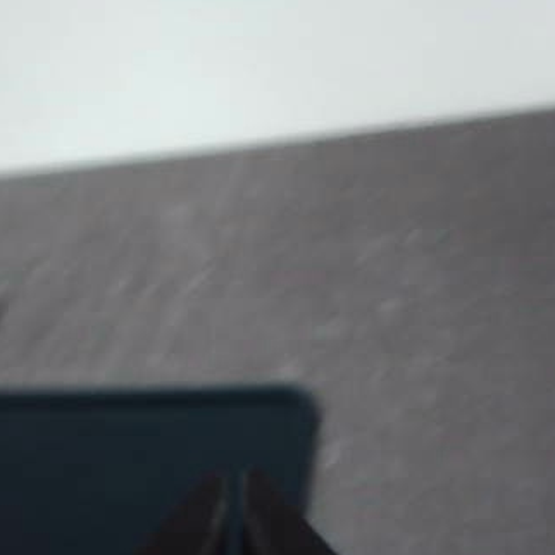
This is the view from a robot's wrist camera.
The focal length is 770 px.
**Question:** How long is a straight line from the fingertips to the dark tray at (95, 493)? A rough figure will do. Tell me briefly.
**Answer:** Approximately 346 mm.

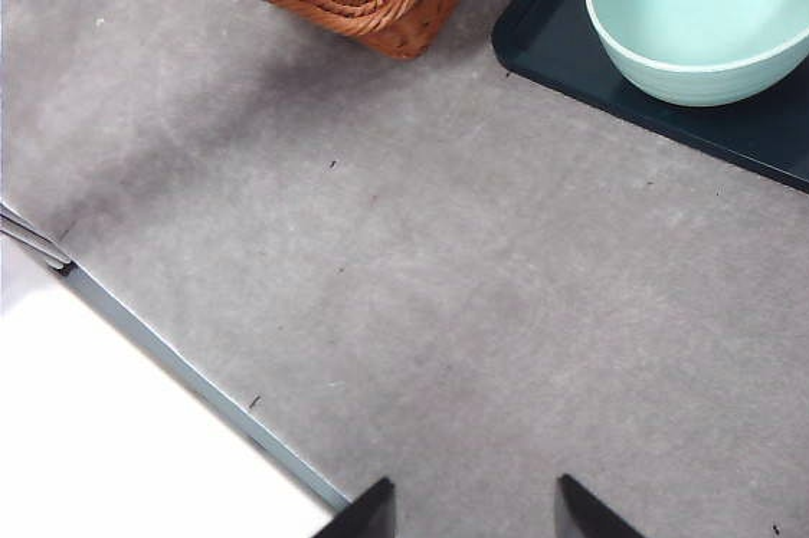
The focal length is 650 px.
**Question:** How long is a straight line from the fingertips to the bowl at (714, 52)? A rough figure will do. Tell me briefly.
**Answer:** Approximately 324 mm.

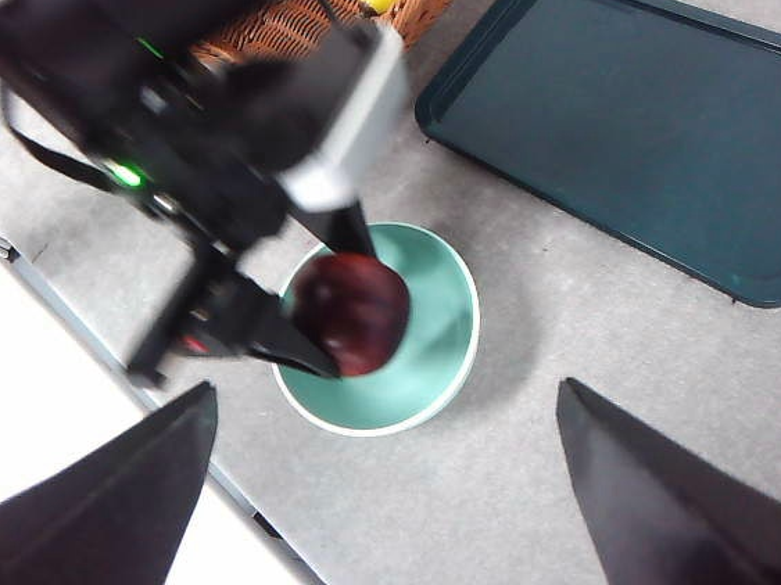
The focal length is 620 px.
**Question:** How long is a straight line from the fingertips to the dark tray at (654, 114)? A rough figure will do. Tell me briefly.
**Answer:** Approximately 336 mm.

